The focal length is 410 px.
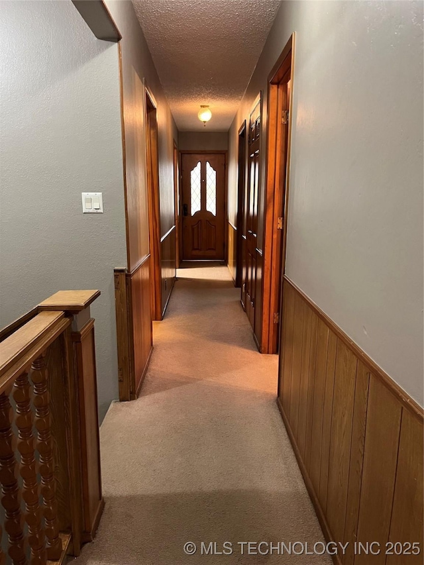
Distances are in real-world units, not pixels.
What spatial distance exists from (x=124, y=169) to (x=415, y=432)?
1992mm

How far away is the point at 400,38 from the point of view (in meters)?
0.98

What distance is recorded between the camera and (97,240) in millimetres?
2436

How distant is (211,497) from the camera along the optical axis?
5.84ft

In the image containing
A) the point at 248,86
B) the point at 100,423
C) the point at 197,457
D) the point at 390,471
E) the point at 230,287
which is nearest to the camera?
the point at 390,471

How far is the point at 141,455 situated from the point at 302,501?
0.82m

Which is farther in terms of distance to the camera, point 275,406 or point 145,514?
point 275,406

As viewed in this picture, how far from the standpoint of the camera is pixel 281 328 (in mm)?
2498

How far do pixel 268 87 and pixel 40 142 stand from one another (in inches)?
64.9

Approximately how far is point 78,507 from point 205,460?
722mm

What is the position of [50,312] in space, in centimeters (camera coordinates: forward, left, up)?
(130, 52, -10)

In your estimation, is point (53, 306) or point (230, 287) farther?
point (230, 287)

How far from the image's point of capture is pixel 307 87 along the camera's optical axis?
73.2 inches

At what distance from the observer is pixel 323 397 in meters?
1.62

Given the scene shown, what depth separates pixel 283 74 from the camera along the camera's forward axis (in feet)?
8.82

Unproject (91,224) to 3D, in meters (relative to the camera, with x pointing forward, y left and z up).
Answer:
(2.42, 0.72, 0.34)

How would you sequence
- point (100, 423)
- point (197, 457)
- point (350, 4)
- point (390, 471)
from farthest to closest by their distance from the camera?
point (100, 423) → point (197, 457) → point (350, 4) → point (390, 471)

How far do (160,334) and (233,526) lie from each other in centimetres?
234

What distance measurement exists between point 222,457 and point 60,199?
5.59 feet

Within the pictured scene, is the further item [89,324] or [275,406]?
[275,406]

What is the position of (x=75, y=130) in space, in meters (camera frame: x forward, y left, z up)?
(2.32, 0.78, 0.86)

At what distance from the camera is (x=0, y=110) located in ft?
7.57

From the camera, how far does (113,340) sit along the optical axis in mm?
2537
